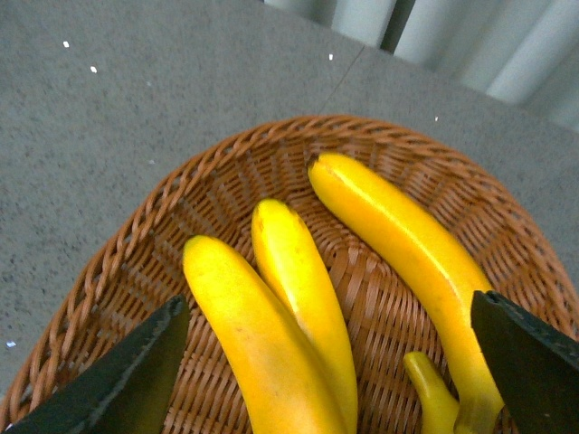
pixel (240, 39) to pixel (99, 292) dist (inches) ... 12.6
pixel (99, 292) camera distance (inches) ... 6.7
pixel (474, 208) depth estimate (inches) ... 9.6
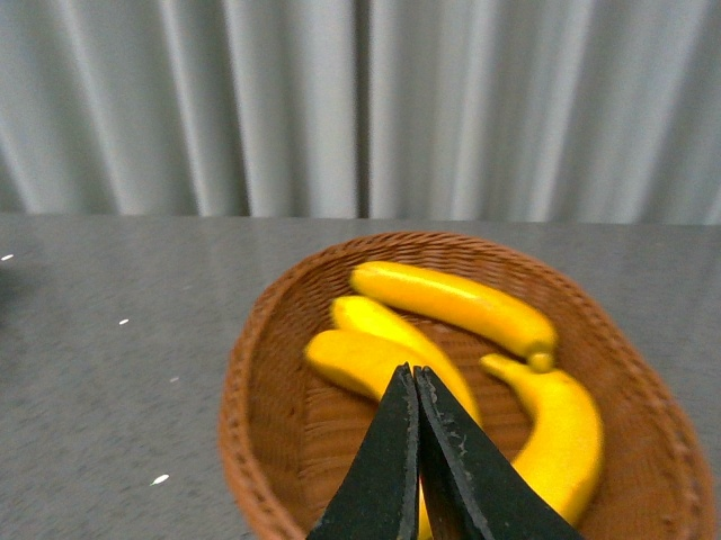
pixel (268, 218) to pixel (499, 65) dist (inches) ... 14.2
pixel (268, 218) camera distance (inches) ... 25.2
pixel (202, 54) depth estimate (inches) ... 21.8
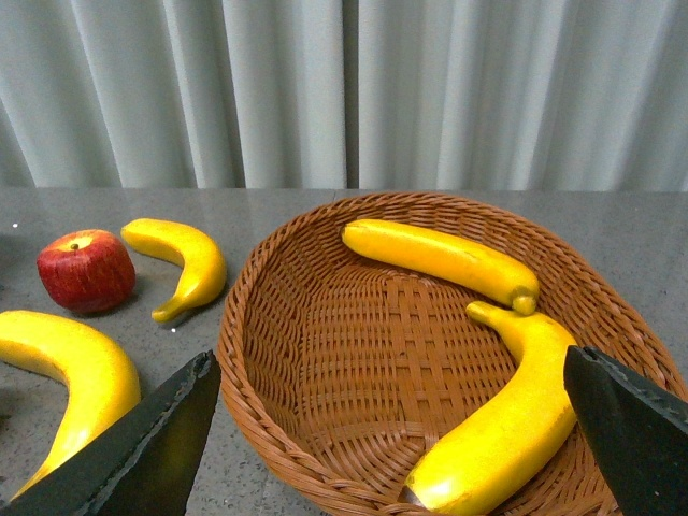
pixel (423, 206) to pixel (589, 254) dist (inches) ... 7.8
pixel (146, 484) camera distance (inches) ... 2.8
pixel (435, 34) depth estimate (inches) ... 21.8
